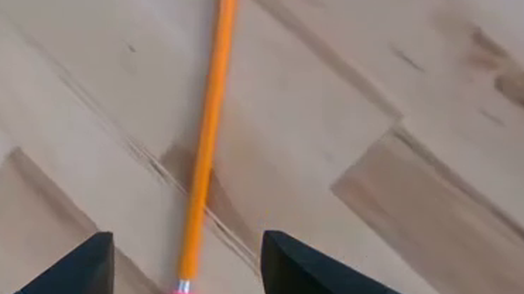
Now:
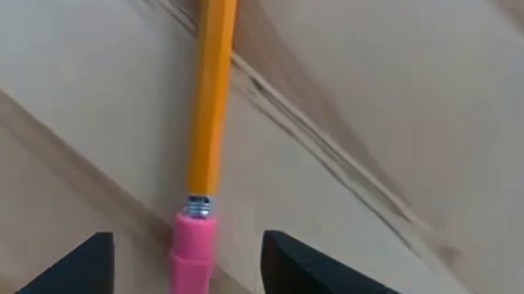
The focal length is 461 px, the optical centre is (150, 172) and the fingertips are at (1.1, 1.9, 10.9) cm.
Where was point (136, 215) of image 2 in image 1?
[150, 288]
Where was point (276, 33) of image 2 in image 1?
[228, 199]
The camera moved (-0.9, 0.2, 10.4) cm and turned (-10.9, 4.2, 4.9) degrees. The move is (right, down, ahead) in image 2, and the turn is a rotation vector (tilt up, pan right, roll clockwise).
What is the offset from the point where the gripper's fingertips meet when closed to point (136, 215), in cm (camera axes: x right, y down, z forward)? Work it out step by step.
Same point in image 1: (150, 288)
Lens distortion: small
Without the rotation = (150, 288) rotated by (10.9, -4.2, -4.9) degrees = (123, 199)
Shift in y = 199 − 215 = -16 px
Pixels from centre = 199 − 172 = 27 px
Depth = (focal length × move down − pixels from centre × move ahead) ÷ shift = (461 × 0.2 − 27 × 10.4) ÷ (-16) = (92.2 − 280.8) ÷ (-16) = -188.6 ÷ (-16) = 11.8 cm
Right of the camera = (x − centre x) × depth ÷ focal length = (136 − 150) × 11.8 ÷ 461 = -0.4 cm
Down from the camera = (y − centre y) × depth ÷ focal length = (215 − 172) × 11.8 ÷ 461 = 1.1 cm
From the fingertips = (right, down, depth) − fingertips = (-0.4, 1.1, 11.8) − (1.1, 1.9, 10.9) = (-1.5, -0.8, 0.9) cm
Between the fingers? maybe
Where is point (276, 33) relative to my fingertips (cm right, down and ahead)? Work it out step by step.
Same point in image 1: (228, 199)
Lens distortion: small
Without the rotation = (228, 199) rotated by (10.9, -4.2, -4.9) degrees = (192, 106)
Shift in x = 192 − 276 = -84 px
Pixels from centre = 192 − 150 = 42 px
Depth = (focal length × move right − pixels from centre × move ahead) ÷ shift = (461 × (-0.9) − 42 × 10.4) ÷ (-84) = (-414.9 − 436.8) ÷ (-84) = -851.7 ÷ (-84) = 10.1 cm
Right of the camera = (x − centre x) × depth ÷ focal length = (276 − 150) × 10.1 ÷ 461 = 2.8 cm
Down from the camera = (y − centre y) × depth ÷ focal length = (33 − 172) × 10.1 ÷ 461 = -3.0 cm
From the fingertips = (right, down, depth) − fingertips = (2.8, -3.0, 10.1) − (1.1, 1.9, 10.9) = (1.7, -4.9, -0.8) cm
Between the fingers? no
